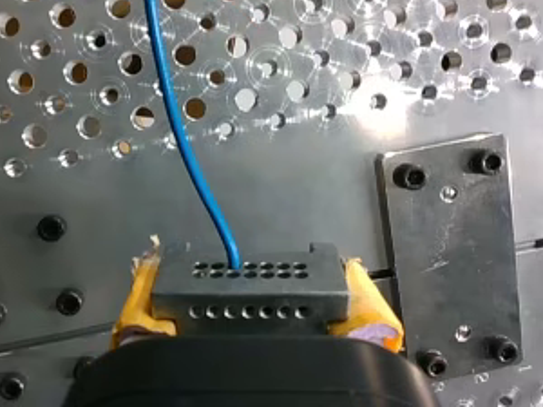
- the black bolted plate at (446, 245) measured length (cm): 9.9
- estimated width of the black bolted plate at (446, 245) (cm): 5.2
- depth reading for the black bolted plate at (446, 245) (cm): 22.1
